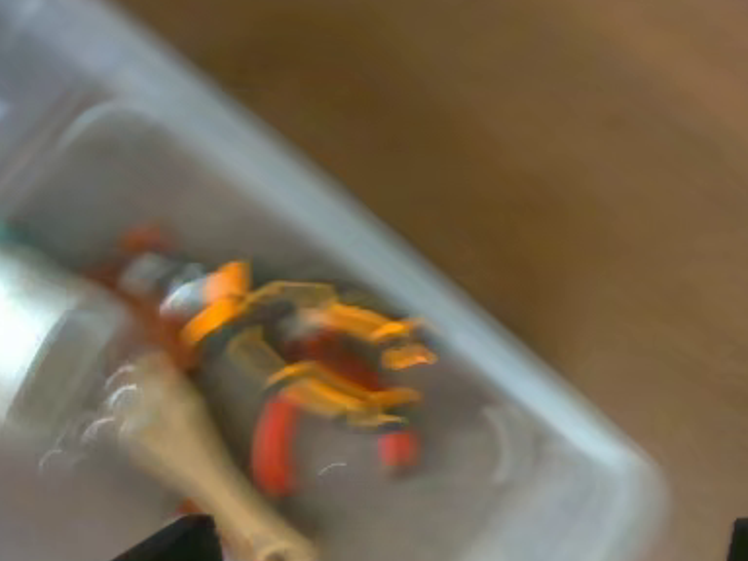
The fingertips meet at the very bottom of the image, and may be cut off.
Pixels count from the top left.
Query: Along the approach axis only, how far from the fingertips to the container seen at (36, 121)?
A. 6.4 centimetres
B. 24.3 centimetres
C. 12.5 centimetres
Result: B. 24.3 centimetres
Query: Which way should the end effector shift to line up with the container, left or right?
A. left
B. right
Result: A. left
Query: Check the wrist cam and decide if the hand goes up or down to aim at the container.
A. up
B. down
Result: A. up
